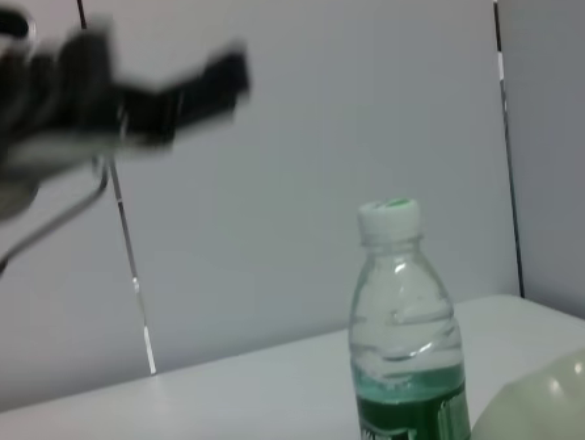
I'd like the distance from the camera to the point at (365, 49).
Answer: 31.0 in.
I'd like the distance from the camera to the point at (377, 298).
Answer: 15.6 in.
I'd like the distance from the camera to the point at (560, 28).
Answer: 28.1 in.
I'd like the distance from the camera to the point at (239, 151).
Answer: 30.4 in.
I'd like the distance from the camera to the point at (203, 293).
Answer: 30.9 in.
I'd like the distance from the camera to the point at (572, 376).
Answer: 18.4 in.
